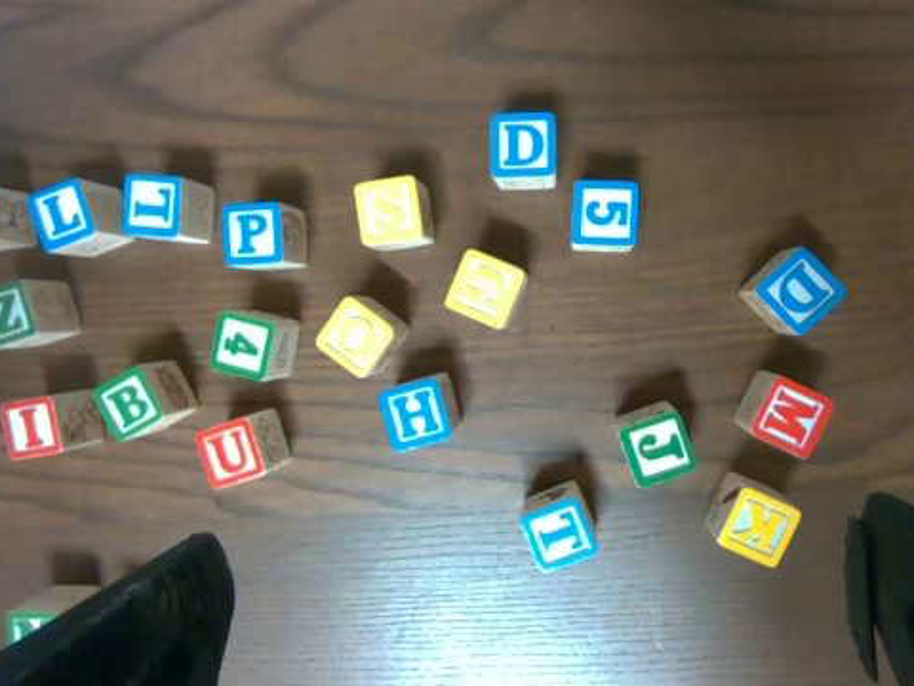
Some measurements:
how far is it the yellow cube near (486, 286) to the block near (791, 294)
Roughly is fine.
=> 6 inches
